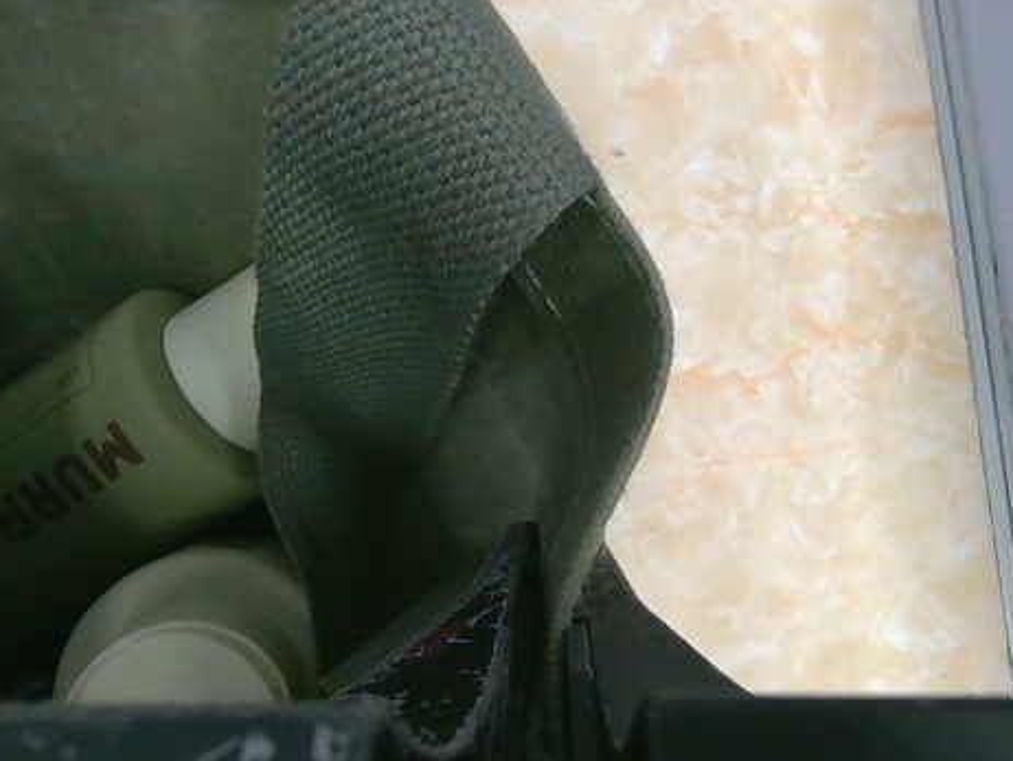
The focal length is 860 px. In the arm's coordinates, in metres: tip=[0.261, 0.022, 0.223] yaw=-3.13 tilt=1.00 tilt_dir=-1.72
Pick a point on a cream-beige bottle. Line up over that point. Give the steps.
Cream-beige bottle: at (185, 628)
Where the gripper would land: (436, 527)
Gap right in the picture ≈ -0.068 m
Gap up in the picture ≈ -0.020 m
Picture right, in the arm's axes = (cos(yaw), sin(yaw)) = (cos(-3.13), sin(-3.13)) = (-1.000, -0.012)
Picture up, in the arm's axes = (-sin(yaw), cos(yaw)) = (0.012, -1.000)
Move = gap right × picture right + gap up × picture up = -0.068 × (-1.000, -0.012) + (-0.020) × (0.012, -1.000) = (0.068, 0.021) m
Goal = tip + move = (0.261, 0.022) + (0.068, 0.021) = (0.329, 0.043) m
Distance to move = √(0.068² + 0.021²) = 0.071 m
Lined up before the move (within 0.02 m)? 0.071 ≥ 0.02, so no
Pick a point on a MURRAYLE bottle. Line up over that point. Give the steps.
MURRAYLE bottle: at (31, 474)
Where the gripper would land: (436, 527)
Gap right in the picture ≈ -0.118 m
Gap up in the picture ≈ 0.014 m
Picture right, in the arm's axes = (cos(yaw), sin(yaw)) = (cos(-3.13), sin(-3.13)) = (-1.000, -0.012)
Picture up, in the arm's axes = (-sin(yaw), cos(yaw)) = (0.012, -1.000)
Move = gap right × picture right + gap up × picture up = -0.118 × (-1.000, -0.012) + 0.014 × (0.012, -1.000) = (0.118, -0.013) m
Goal = tip + move = (0.261, 0.022) + (0.118, -0.013) = (0.379, 0.009) m
Distance to move = √(0.118² + (-0.013)²) = 0.119 m
Lined up before the move (within 0.02 m)? 0.119 ≥ 0.02, so no
